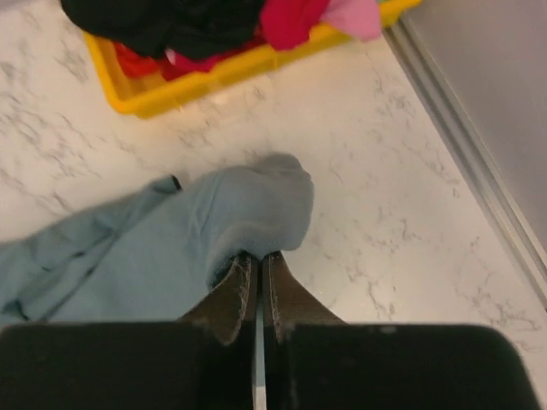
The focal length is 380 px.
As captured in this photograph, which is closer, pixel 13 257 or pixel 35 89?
pixel 13 257

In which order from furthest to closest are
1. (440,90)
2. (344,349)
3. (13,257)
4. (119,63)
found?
(440,90) > (119,63) > (13,257) > (344,349)

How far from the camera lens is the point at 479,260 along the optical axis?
1.397ft

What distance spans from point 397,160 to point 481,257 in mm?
144

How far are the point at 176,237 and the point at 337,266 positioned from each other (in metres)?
0.177

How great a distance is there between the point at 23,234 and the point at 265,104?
12.41 inches

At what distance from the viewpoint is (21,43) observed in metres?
0.464

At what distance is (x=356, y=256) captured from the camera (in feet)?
1.387

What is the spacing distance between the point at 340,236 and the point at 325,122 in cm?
13.7

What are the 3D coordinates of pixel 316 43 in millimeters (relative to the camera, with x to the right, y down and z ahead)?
(49, -187, 437)

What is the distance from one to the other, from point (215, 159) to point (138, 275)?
0.510ft

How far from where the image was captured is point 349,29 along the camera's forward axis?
394mm

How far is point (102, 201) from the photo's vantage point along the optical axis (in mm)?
427

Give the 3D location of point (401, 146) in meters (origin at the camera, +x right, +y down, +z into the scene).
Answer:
(0.151, -0.069, 0.449)

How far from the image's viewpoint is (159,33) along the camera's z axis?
369 millimetres

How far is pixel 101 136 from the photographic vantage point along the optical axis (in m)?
0.442

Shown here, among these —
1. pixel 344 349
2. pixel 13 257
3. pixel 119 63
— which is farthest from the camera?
pixel 119 63

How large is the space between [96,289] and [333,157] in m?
0.293

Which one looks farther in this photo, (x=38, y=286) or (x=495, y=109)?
(x=495, y=109)

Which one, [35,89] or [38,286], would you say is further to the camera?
[35,89]

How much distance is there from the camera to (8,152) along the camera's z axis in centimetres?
43.6

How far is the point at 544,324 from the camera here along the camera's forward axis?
416mm

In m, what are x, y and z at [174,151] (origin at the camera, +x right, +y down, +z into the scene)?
(-0.116, -0.063, 0.441)
